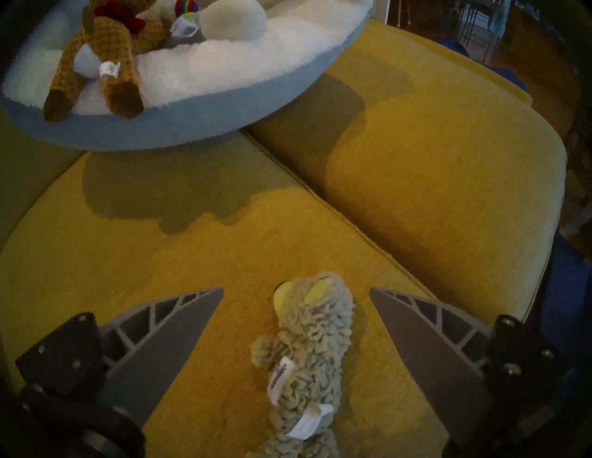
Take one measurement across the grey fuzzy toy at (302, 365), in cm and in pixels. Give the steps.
Physical span ≈ 6.2 cm
Endpoints: (251, 362), (342, 368)
Apparent span = √((342 − 251)² + (368 − 362)²) = 91 px
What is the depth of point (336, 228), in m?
0.25
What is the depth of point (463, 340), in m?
0.06
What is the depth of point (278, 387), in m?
0.12
